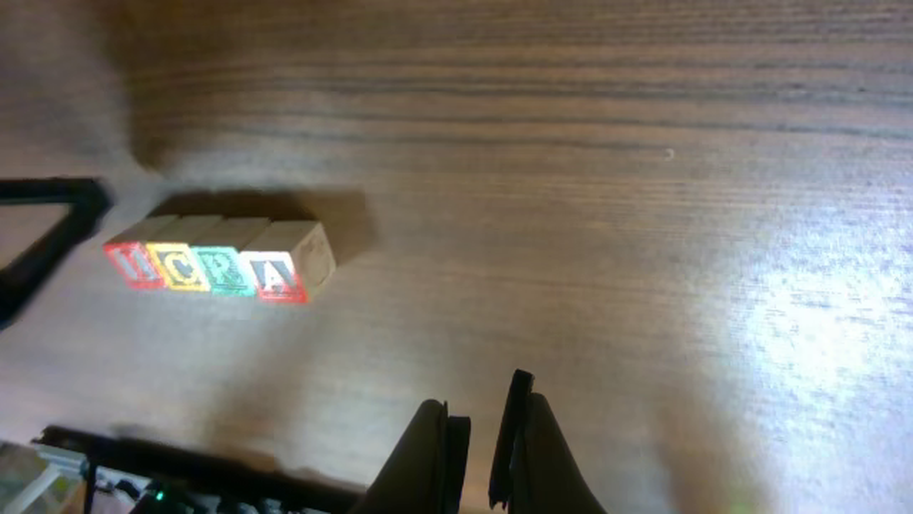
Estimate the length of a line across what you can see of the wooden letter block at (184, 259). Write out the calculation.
Physical size ≈ 4.0 cm
Edges: (184, 217), (184, 290)
Size in the image = 290 - 217 = 73 px
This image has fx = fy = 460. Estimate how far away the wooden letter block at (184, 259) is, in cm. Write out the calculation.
Depth = focal length · physical size / size in the image = 460 · 4.0 / 73 = 25.2 cm
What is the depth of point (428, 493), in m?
0.058
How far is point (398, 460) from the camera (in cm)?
6.5
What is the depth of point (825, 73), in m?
0.148
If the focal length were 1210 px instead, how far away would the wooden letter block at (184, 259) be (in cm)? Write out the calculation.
Depth = focal length · physical size / size in the image = 1210 · 4.0 / 73 = 66.3 cm
